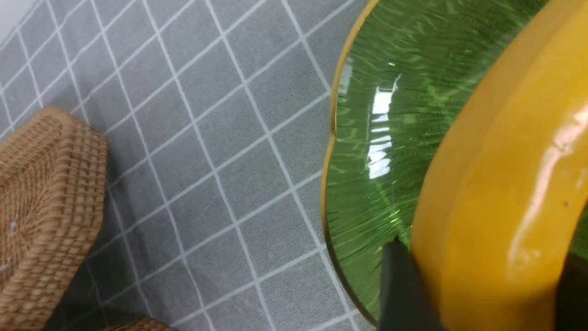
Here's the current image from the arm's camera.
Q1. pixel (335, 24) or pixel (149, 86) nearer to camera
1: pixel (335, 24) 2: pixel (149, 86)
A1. 1

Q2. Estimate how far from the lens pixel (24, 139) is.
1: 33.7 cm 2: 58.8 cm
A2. 1

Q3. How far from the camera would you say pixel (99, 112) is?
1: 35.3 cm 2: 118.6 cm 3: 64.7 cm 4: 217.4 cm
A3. 1

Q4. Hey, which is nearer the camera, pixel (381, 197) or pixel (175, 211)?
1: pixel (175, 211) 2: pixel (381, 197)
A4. 2

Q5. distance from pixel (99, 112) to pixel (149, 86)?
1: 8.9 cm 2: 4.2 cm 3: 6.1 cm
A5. 3

